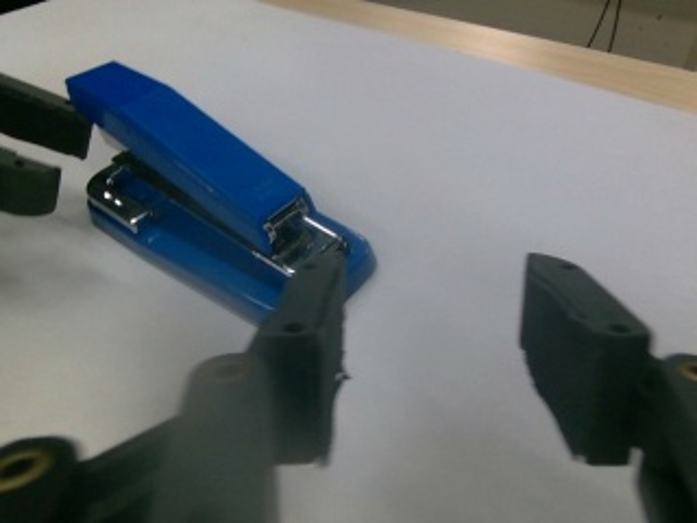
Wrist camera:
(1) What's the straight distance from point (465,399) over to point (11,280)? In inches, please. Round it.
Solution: Around 7 inches.
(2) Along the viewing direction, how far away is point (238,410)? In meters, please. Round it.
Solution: It's 0.06 meters away.
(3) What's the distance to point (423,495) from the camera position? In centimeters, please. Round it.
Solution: The depth is 12 centimeters.
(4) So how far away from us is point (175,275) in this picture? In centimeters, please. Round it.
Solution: I'd say 19 centimeters.
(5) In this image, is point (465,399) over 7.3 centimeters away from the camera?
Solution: Yep
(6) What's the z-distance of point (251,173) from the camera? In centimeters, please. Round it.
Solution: 17 centimeters from the camera.
